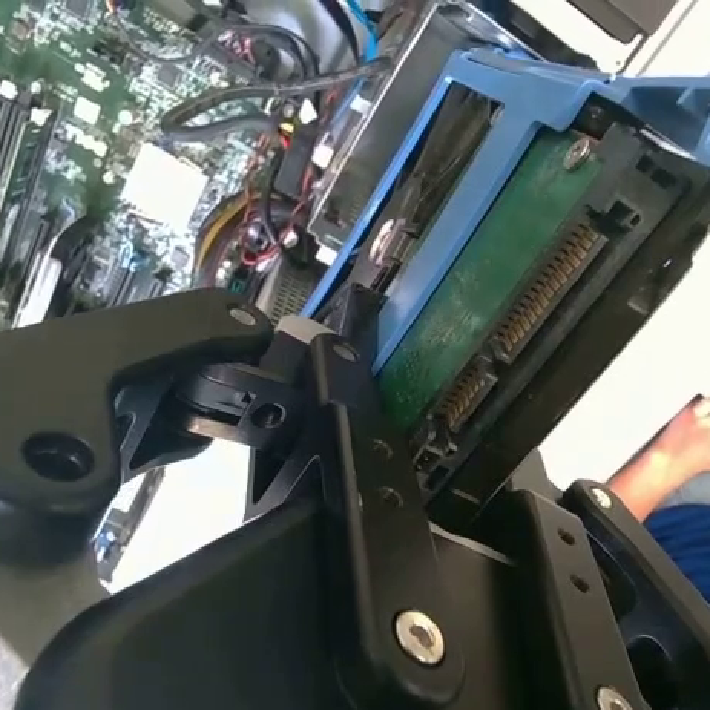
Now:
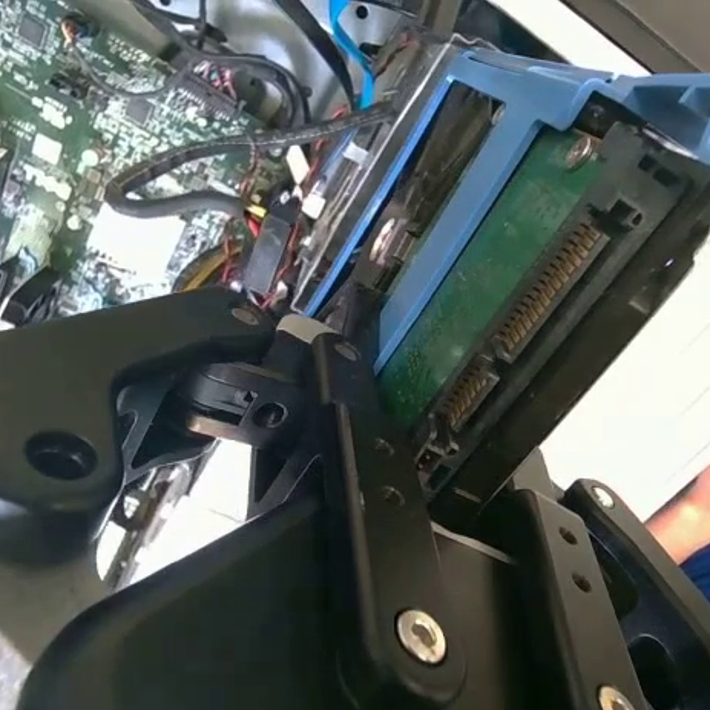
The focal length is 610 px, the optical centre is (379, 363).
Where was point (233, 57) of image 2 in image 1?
[253, 26]
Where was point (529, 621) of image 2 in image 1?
on the gripper
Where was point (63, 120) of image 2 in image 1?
[102, 84]
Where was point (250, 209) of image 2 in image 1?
[282, 126]
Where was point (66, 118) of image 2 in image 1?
[105, 83]
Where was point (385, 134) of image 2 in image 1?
[386, 83]
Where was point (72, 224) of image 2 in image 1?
[107, 179]
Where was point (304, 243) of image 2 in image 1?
[315, 186]
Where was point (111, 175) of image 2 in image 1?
[143, 133]
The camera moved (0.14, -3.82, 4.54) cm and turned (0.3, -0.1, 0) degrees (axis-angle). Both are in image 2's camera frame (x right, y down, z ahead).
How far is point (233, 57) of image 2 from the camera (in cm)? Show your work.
Match in image 1: (253, 26)
Lens distortion: small
Without the rotation = (253, 26) rotated by (-0.3, 0.1, 0) degrees = (254, 30)
Disparity in y = 30 - 57 = -27 px
Pixels from centre = 30 - 363 = -333 px
Depth = (focal length × move down - pixels from centre × move ahead) / disparity = (610 × (-3.82) - (-333) × 4.54) / (-27) = (-2330.2 - (-1511.82)) / (-27) = -818.38 / (-27) = 30.3 cm
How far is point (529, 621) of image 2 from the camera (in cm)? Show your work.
Match in image 1: it moves with the camera, so can't triangulate
Depth by eye ≈ 8.6 cm
